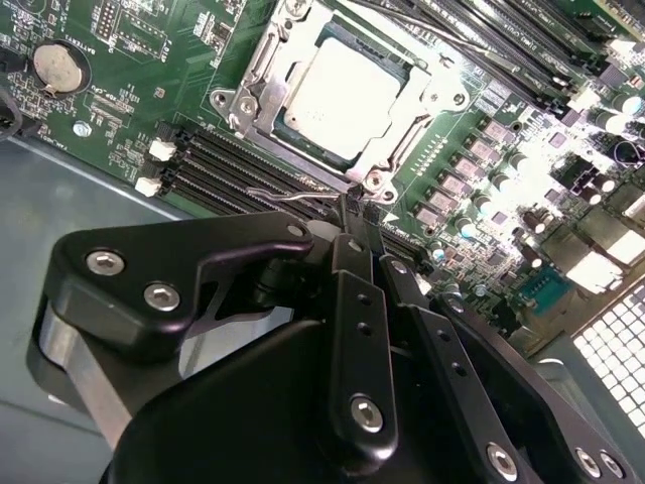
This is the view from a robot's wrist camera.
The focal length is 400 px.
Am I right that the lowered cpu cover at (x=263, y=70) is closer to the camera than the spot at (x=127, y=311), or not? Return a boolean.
False

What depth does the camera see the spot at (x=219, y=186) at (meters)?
0.201 m.

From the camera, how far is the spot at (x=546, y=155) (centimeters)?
19.5 cm.

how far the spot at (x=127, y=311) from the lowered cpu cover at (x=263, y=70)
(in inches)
5.3 in.

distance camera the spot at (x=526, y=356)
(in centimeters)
22.3 cm.

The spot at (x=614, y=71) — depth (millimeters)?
159 mm.

